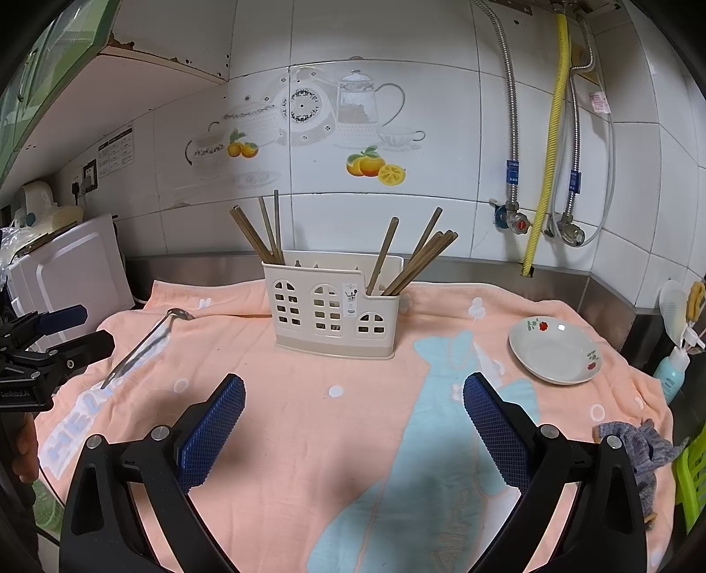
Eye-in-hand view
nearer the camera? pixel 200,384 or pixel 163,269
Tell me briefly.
Pixel 200,384 is nearer.
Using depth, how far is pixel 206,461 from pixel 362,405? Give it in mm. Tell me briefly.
It's about 271 mm.
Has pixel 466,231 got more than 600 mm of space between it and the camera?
No.
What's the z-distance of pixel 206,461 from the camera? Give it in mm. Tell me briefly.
Looks like 69 mm.
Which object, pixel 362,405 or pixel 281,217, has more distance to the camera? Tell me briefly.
Pixel 281,217, I'd say.
